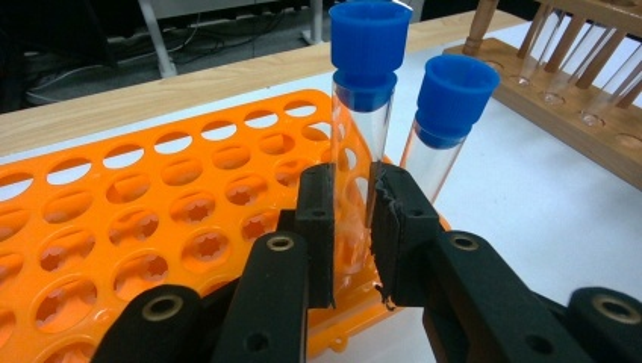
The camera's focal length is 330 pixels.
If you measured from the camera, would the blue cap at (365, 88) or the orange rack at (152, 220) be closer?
The blue cap, it seems.
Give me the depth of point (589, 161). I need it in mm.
Estimated at 226 millimeters.
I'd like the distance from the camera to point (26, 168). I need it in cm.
Depth: 14.5 centimeters.
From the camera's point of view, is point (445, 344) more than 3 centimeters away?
Yes
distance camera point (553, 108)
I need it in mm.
Maybe 245 millimeters.
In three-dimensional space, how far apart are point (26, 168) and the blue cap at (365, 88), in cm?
The distance is about 16.3 centimeters.
